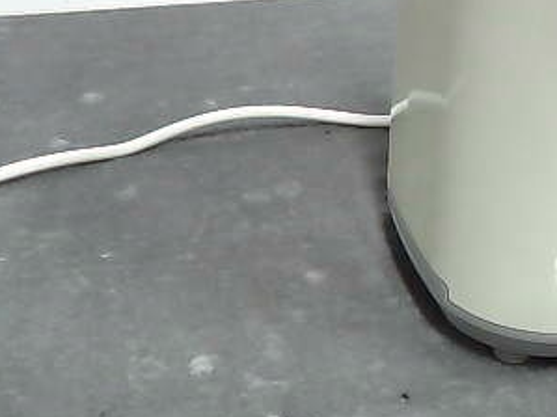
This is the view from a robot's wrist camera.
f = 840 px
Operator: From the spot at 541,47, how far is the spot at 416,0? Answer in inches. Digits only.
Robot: 3.0
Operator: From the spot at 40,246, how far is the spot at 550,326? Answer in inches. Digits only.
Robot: 9.4
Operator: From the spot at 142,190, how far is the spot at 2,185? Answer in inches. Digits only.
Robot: 3.1
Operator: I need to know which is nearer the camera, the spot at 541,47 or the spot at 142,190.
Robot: spot at 541,47
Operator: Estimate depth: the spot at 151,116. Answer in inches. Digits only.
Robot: 21.2
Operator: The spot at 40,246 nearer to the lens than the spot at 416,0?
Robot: No
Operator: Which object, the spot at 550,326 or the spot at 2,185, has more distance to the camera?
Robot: spot at 2,185
